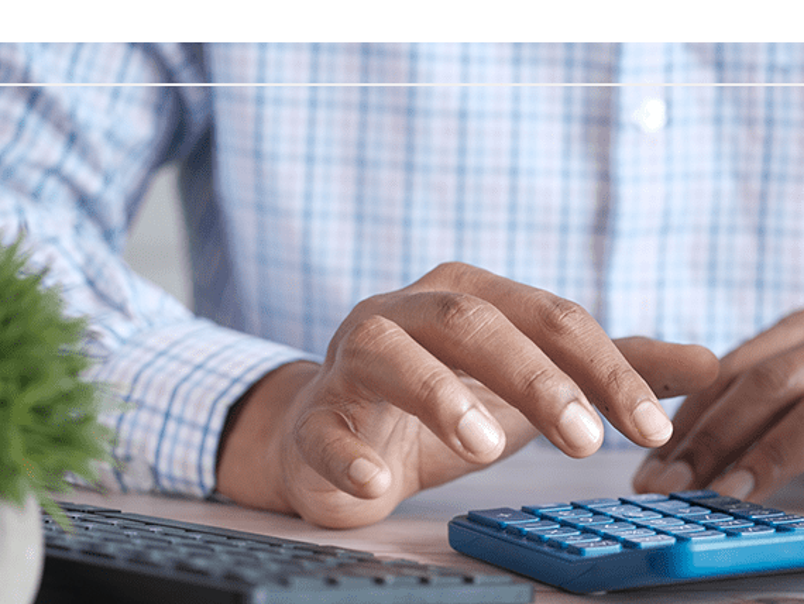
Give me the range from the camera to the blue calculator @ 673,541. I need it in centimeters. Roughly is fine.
Approximately 53cm.
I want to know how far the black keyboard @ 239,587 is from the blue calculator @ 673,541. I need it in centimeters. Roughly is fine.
Approximately 14cm.
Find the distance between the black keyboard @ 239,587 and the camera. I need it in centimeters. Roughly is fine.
About 46cm from the camera.
